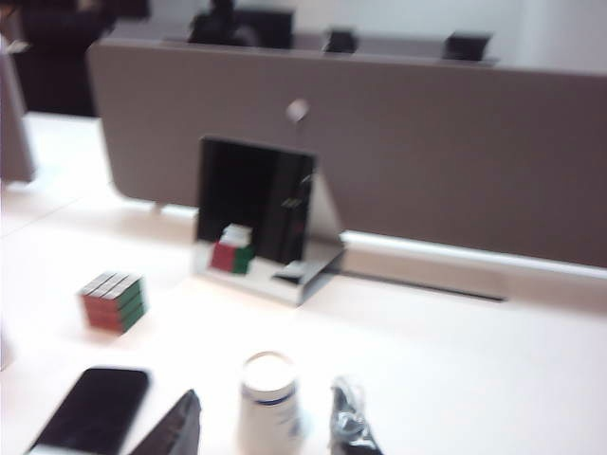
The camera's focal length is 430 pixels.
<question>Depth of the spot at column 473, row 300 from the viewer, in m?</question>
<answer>Roughly 0.675 m from the viewpoint.</answer>
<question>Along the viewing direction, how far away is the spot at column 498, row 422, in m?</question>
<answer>0.467 m from the camera.</answer>
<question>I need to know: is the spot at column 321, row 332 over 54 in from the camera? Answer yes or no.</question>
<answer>no</answer>
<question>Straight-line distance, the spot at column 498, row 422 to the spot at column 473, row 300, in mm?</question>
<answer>Approximately 235 mm.</answer>
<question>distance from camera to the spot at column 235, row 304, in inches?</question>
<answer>The camera is 25.1 in from the spot at column 235, row 304.</answer>
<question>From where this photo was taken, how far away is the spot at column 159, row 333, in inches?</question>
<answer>About 22.6 in from the camera.</answer>
